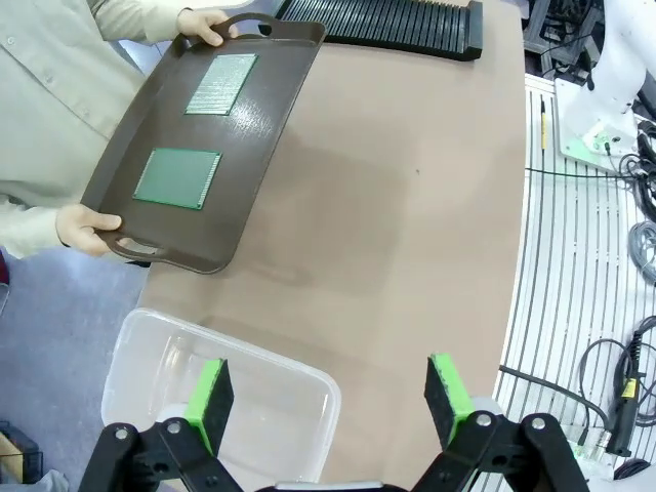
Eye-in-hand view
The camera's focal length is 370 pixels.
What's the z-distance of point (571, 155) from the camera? Roughly 694 mm.
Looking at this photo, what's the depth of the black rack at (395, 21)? Roughly 684 mm.
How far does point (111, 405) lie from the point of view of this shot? Roughly 450 mm.
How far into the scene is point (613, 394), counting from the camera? Roughly 547 mm.
